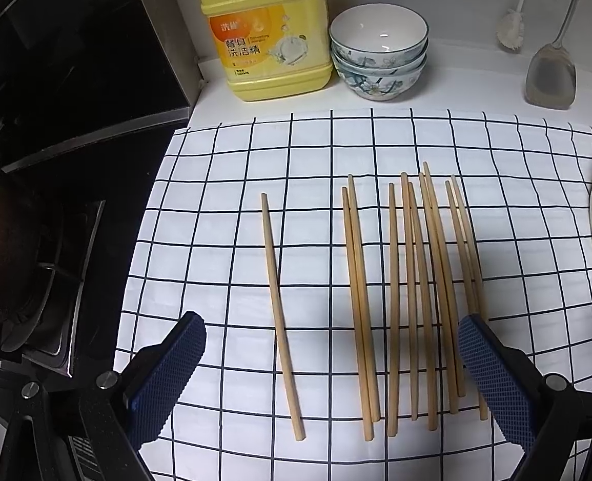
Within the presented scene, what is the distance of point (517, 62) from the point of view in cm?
34.3

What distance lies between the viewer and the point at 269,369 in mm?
254

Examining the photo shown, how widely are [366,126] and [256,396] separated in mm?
301

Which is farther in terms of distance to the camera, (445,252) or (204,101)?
(204,101)

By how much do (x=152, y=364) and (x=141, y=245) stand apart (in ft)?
0.882

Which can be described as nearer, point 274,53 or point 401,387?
point 401,387

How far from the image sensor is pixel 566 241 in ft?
0.810

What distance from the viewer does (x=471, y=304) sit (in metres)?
0.245

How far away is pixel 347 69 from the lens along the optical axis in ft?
1.046

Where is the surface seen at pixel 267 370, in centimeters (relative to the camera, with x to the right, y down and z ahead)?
(-2.7, 11.1, 25.4)

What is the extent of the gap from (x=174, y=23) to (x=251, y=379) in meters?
0.436

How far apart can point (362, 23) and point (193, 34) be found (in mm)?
246

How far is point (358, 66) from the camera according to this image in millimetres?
306

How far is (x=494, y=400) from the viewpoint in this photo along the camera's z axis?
71 millimetres

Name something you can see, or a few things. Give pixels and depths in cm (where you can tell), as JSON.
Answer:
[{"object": "metal spatula", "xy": [550, 79], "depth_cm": 28.1}, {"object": "wooden chopsticks", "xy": [413, 294], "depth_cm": 25.8}, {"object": "grid-checked cloth", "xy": [537, 202], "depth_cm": 27.2}, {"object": "yellow dish-soap jug", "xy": [271, 33], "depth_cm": 29.5}, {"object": "gas hob", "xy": [50, 274]}]

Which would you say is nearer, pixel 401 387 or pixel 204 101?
pixel 401 387

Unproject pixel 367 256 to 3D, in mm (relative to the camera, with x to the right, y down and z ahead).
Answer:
(65, 15, 282)

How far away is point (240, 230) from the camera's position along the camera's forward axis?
1.034ft
